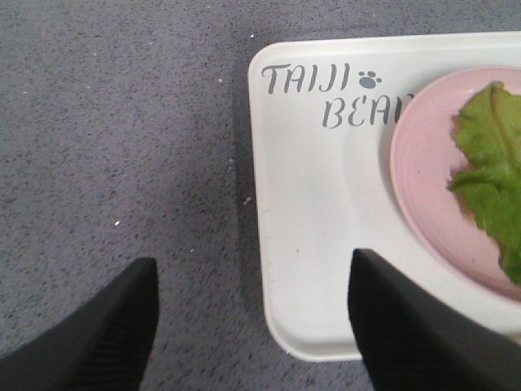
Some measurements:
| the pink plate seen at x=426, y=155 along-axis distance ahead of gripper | 0.208 metres |
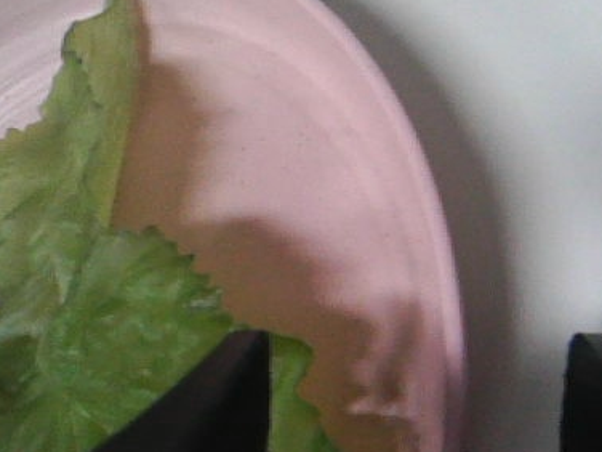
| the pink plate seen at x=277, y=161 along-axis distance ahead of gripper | 0.059 metres |
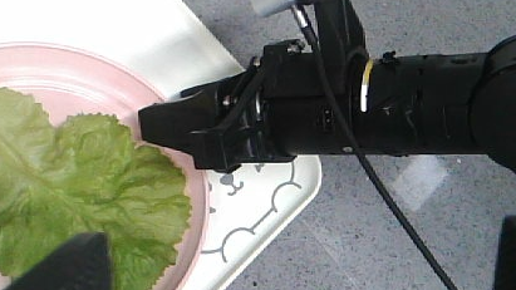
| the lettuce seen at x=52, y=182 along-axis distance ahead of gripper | 0.225 metres |
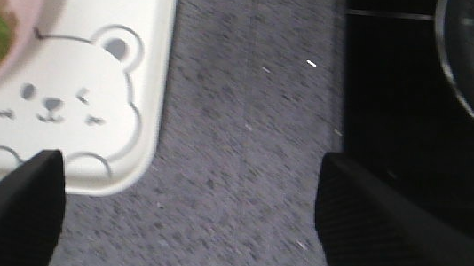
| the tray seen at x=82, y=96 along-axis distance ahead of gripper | 0.161 metres |
